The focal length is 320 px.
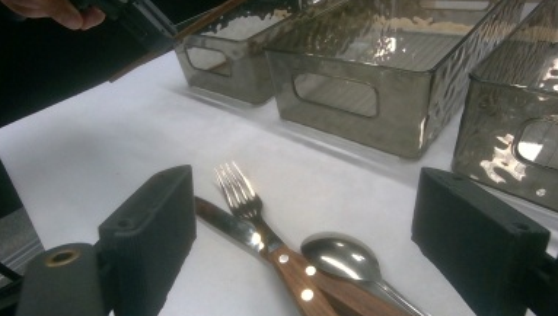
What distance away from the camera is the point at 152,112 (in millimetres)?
401

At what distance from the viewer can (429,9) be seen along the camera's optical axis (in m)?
0.420

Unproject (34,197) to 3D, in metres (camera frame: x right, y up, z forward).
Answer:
(-0.242, -0.039, 0.306)

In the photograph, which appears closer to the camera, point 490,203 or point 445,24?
point 490,203

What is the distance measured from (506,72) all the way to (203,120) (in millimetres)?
286

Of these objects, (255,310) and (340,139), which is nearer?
(255,310)

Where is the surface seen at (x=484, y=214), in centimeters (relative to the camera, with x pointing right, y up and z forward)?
(4.6, -1.3, 7.2)

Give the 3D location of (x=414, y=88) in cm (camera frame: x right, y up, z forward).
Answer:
(9.0, 4.6, 21.1)

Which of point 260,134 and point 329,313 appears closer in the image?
point 329,313

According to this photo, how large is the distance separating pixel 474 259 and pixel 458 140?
0.536ft

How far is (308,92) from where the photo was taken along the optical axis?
299 mm

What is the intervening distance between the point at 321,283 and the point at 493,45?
278mm

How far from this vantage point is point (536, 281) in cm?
6.4

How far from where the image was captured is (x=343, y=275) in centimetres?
18.6

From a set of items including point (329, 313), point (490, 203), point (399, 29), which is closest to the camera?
point (490, 203)

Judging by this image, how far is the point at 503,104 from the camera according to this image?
179 millimetres

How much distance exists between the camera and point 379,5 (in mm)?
427

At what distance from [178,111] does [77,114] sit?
166mm

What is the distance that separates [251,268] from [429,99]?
0.165 metres

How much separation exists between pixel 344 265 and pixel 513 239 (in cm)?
13.8

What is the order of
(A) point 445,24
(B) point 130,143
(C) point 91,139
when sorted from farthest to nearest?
(A) point 445,24 → (C) point 91,139 → (B) point 130,143

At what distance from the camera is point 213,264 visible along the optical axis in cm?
21.1

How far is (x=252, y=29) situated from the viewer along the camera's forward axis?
506mm
